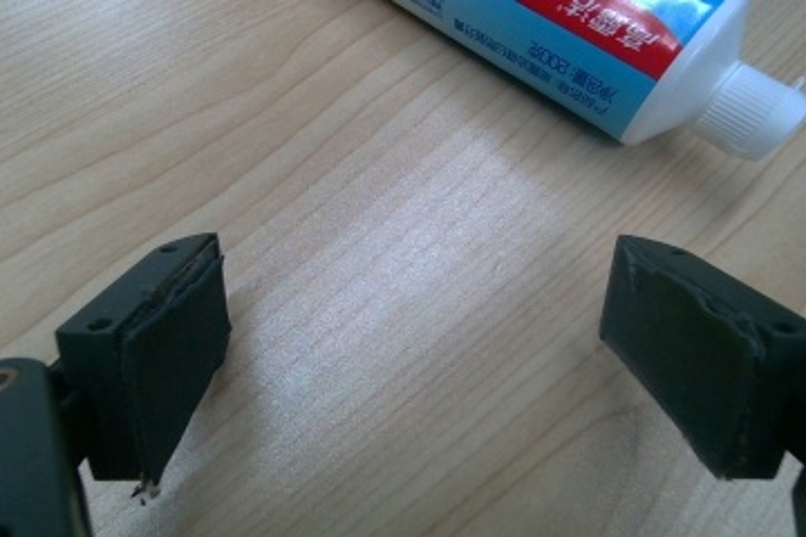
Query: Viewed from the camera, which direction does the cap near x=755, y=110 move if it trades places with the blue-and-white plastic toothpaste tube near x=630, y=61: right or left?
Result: left
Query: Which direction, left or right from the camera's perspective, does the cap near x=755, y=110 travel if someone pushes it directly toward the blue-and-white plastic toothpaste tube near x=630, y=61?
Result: left
